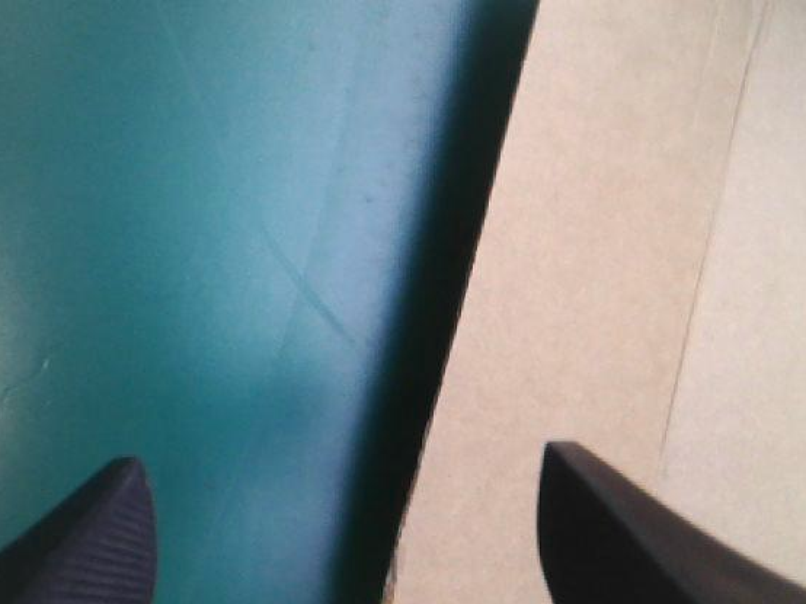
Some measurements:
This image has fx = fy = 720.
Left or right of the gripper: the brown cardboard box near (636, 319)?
right

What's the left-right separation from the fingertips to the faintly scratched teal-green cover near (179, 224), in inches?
1.8 left

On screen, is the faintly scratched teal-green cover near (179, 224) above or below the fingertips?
above

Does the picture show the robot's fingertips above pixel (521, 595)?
yes

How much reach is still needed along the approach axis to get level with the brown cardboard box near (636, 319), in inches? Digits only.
4.9

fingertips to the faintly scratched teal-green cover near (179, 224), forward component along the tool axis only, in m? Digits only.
0.102

